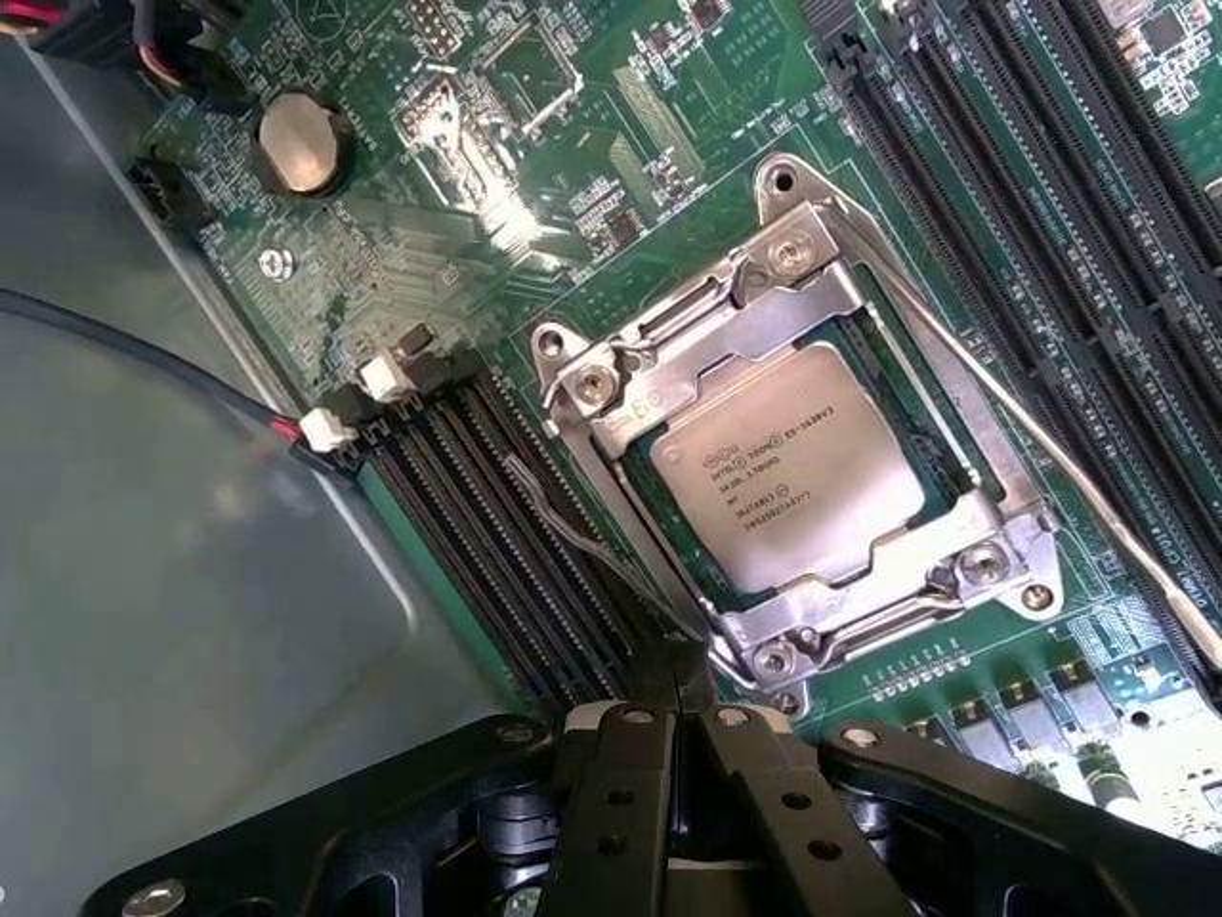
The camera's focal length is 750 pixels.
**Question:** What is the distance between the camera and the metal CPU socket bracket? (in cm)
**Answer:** 13.8 centimeters.

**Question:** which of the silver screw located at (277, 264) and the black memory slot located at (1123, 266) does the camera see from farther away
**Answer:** The silver screw.

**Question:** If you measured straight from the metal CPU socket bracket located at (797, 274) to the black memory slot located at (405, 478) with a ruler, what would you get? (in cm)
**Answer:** 9.8 centimeters.

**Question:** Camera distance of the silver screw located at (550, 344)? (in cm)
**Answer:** 16.4 centimeters.

